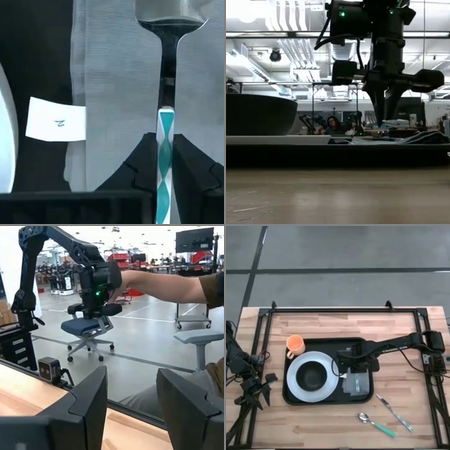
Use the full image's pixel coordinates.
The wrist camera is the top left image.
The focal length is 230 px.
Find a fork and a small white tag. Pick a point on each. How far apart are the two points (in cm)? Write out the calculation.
Fork: pixel (173, 10), depth ≈ 8.2 cm
Small white tag: pixel (56, 119), depth ≈ 14.0 cm
Offset in the image plane ≈ 7.7 cm
Depth offset = 14.0 − 8.2 = 5.8 cm
Total distance = √(offset in the image plane² + depth offset²) = √(7.7² + 5.8²) = 9.6 cm
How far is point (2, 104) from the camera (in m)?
0.130
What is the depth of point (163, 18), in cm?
8.4
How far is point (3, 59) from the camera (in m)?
0.144
